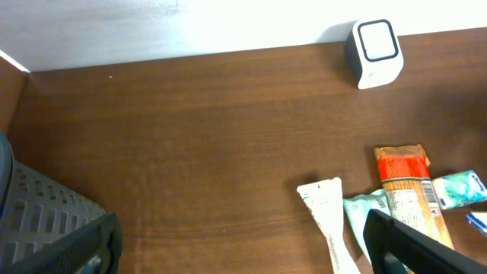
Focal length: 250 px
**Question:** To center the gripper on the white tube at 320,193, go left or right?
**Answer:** Should be right.

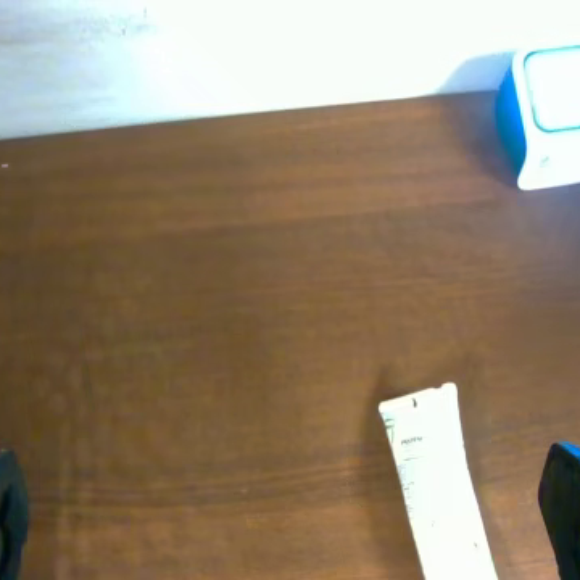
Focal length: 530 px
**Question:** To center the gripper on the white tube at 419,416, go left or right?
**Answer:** Should be right.

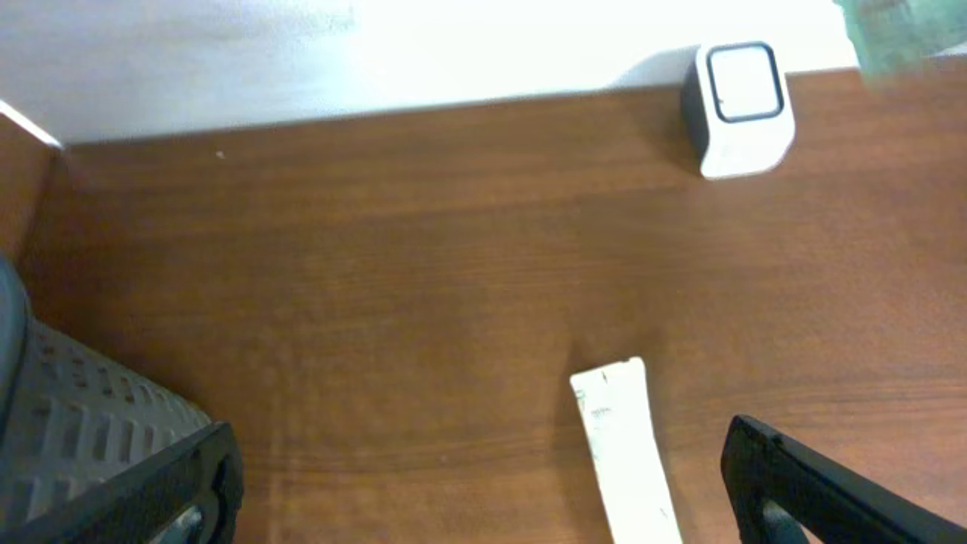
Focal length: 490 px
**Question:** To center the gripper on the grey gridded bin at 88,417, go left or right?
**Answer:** Should be left.

